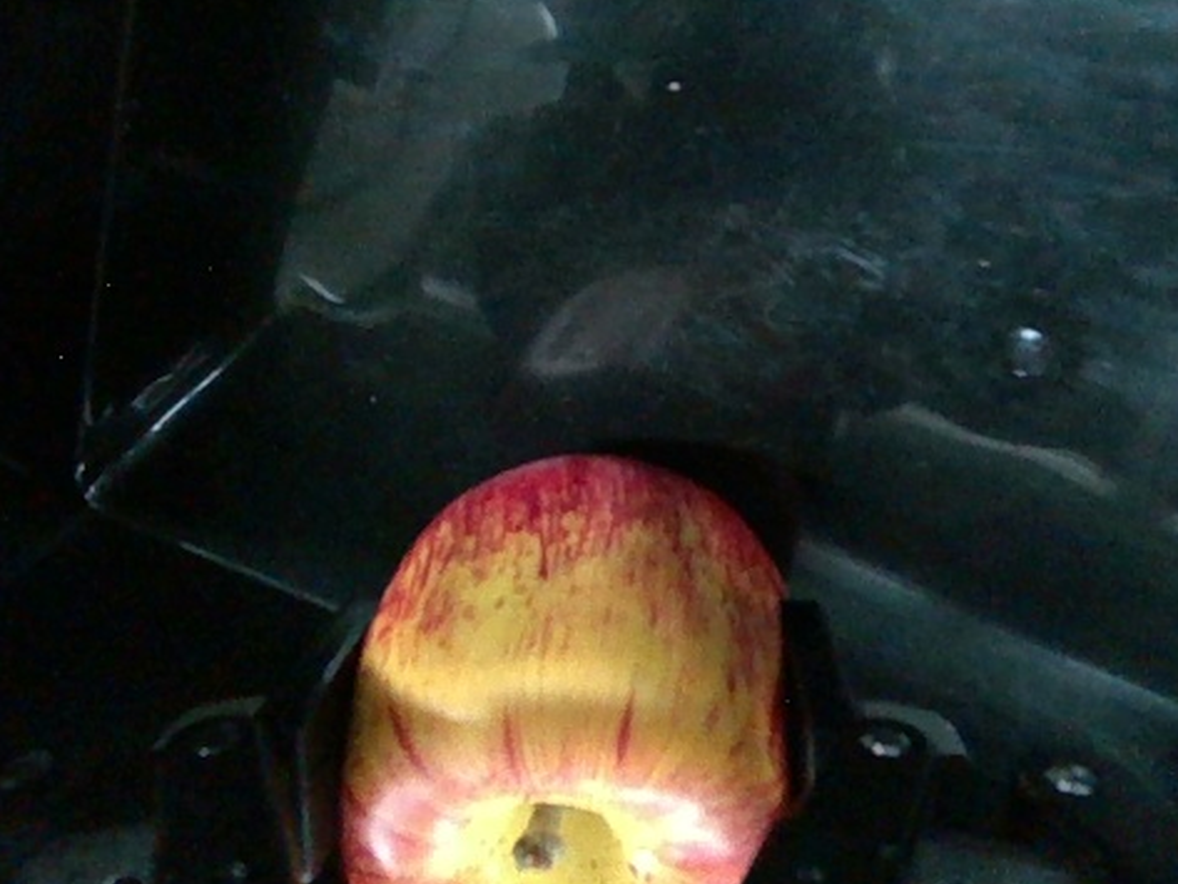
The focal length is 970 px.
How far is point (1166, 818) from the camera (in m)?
0.099
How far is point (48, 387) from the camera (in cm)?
17.2
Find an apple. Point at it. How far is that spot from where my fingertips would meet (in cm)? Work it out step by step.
Where the fingertips would meet: pixel (580, 676), depth ~ 16.4 cm
Apple: pixel (569, 713), depth ~ 11.9 cm
Ahead = object depth - fingertip depth = 11.9 - 16.4 = -4.5 cm
Right of the fingertips ~ 0.1 cm
Down from the fingertips ~ -1.3 cm
Straight-line distance = sqrt(ahead**2 + right**2 + down**2) = sqrt((-4.5)**2 + 0.1**2 + (-1.3)**2) = 4.7 cm
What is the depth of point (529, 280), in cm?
15.7
